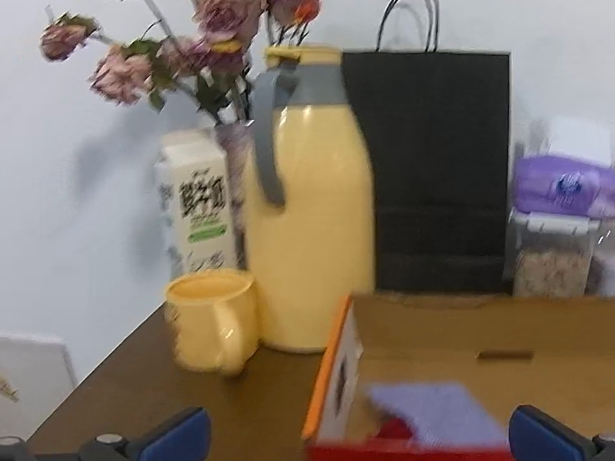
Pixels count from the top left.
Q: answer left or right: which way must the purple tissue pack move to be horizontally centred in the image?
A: left
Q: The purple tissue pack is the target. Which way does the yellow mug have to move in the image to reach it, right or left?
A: right
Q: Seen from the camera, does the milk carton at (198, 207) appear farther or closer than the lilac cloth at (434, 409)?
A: farther
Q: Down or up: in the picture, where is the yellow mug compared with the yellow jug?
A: down
